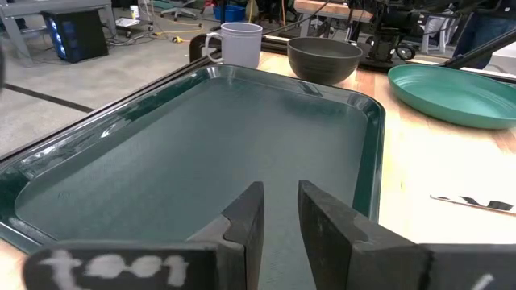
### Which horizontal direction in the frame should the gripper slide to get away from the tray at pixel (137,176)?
right

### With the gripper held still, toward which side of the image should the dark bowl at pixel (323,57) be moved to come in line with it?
left

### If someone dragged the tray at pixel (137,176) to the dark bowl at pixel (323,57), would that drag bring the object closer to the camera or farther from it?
farther

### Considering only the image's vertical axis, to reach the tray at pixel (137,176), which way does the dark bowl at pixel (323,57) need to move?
down

